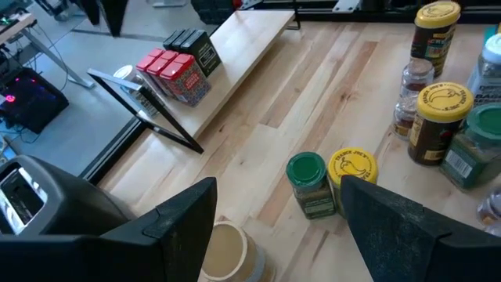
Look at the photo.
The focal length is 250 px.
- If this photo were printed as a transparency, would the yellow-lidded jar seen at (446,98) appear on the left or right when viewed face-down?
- Left
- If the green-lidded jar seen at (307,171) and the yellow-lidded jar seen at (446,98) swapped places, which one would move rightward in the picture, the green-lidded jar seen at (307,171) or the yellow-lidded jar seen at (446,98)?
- The green-lidded jar
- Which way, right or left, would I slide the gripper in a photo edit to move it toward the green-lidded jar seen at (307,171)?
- Right
